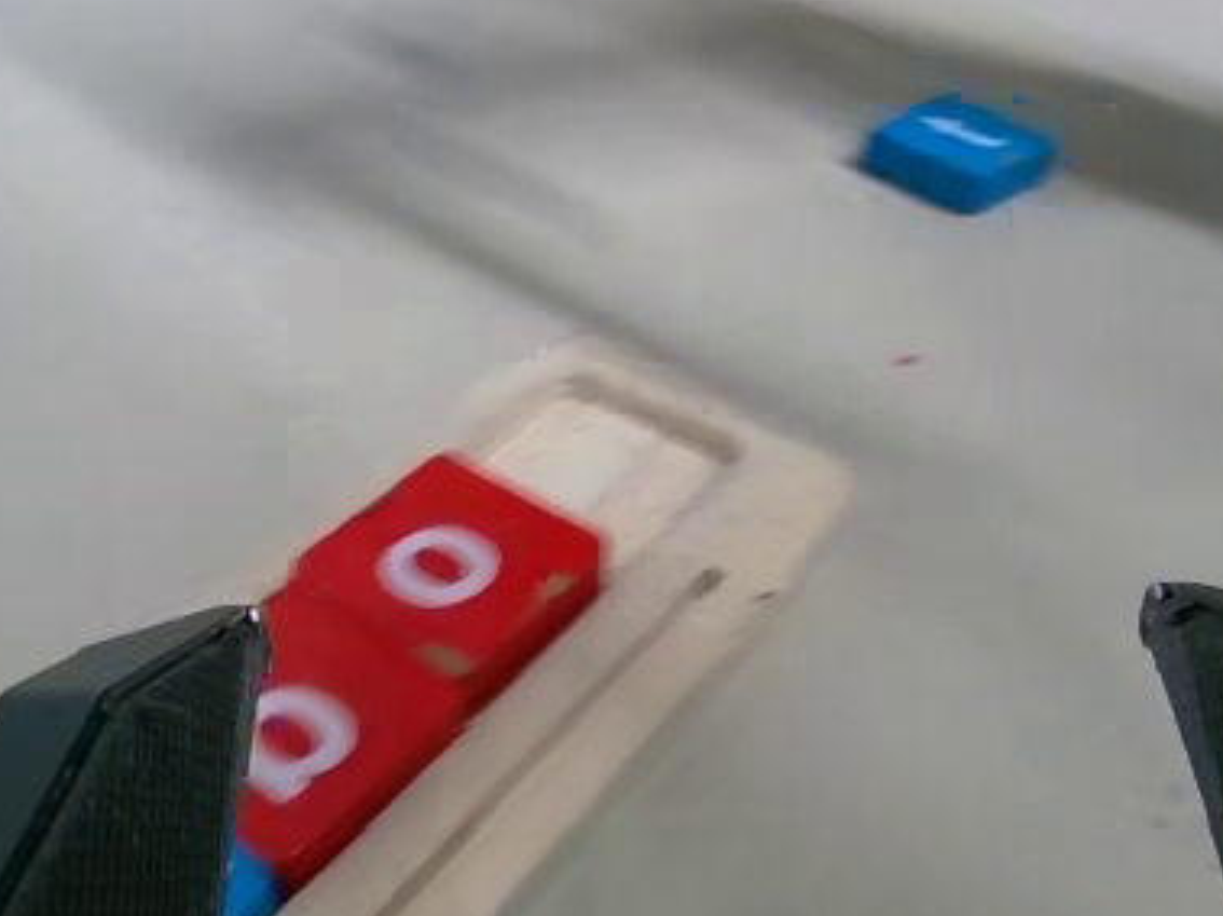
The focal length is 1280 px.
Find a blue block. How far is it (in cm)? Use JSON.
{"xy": [946, 150], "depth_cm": 26.5}
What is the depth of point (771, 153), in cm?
28.3
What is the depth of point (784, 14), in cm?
34.7
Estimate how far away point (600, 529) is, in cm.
19.0
